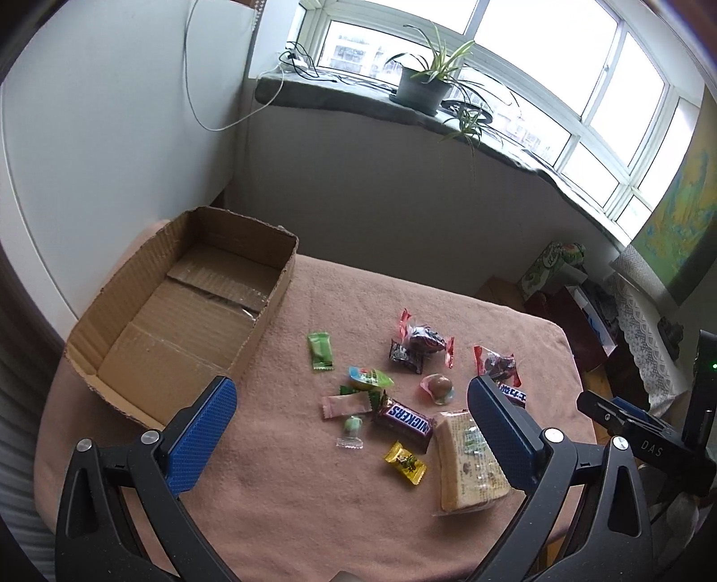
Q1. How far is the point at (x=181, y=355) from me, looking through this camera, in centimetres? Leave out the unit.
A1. 24.2

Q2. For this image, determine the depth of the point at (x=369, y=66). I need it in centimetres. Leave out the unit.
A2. 100.3

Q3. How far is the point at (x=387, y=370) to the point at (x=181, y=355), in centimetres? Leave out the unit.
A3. 22.9

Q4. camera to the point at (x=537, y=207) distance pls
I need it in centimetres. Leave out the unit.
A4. 72.0

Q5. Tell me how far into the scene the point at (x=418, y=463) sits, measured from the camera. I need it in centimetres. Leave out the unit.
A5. 23.8

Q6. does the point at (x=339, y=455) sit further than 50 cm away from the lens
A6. no

